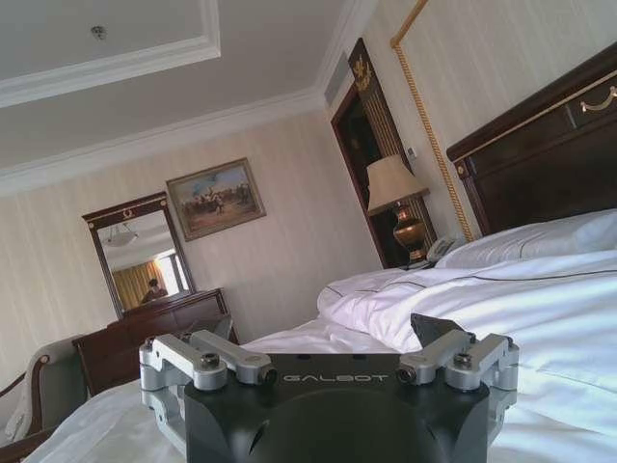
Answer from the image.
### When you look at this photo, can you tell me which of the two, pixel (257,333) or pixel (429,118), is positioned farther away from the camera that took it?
pixel (257,333)

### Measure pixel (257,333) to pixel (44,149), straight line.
2.40 m

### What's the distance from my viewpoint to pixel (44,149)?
3.12 m

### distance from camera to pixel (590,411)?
0.35 m

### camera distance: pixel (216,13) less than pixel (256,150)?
yes

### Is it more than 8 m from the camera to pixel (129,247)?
no

